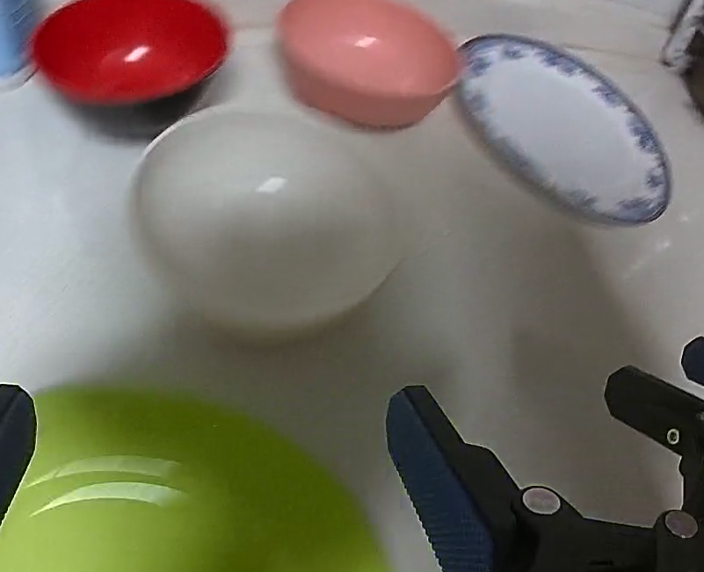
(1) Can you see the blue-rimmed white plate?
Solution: Yes
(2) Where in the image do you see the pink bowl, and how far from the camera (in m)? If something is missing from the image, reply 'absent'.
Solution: x=363, y=57, 0.358 m
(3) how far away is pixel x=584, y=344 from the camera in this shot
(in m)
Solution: 0.293 m
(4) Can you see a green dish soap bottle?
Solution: No
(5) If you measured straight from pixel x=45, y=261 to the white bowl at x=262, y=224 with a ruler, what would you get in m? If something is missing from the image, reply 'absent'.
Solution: 0.114 m
